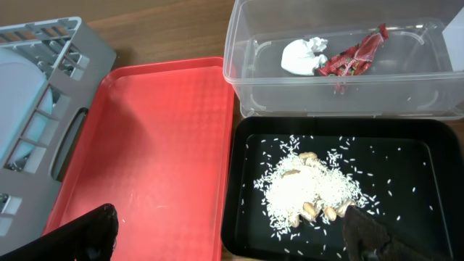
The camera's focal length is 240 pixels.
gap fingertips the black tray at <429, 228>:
0.30 meters
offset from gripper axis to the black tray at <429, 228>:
right by 0.23 meters; down by 0.15 meters
